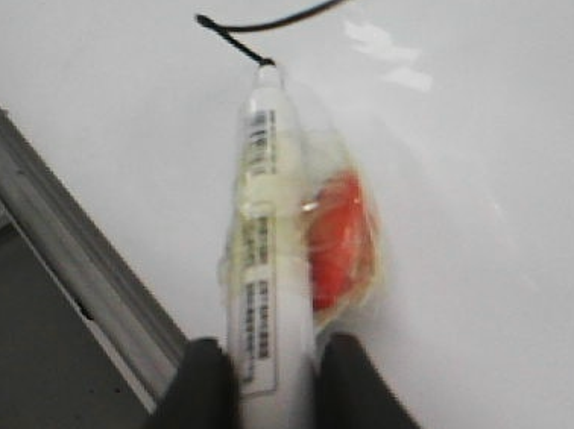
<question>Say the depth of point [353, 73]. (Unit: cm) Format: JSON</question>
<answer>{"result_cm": 18.5}</answer>
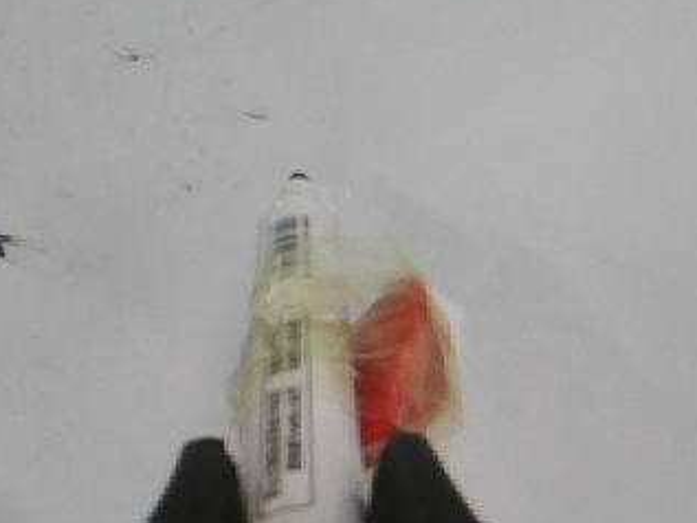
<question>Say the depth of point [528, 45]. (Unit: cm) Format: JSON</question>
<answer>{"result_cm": 25.4}</answer>
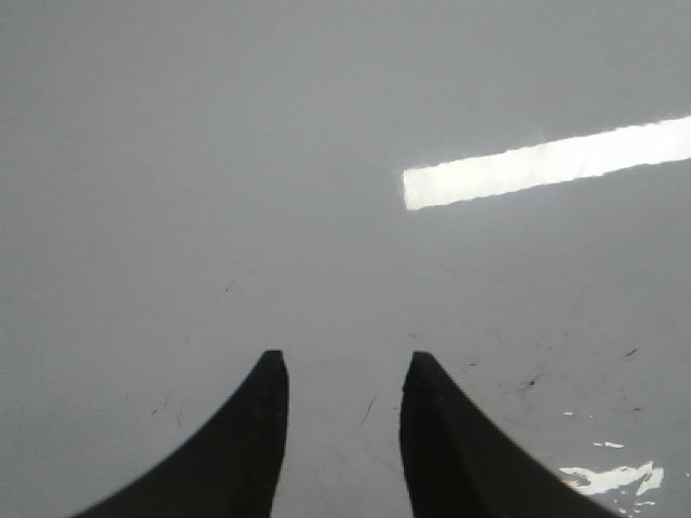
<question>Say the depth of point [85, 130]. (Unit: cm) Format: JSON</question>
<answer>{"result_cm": 33.4}</answer>
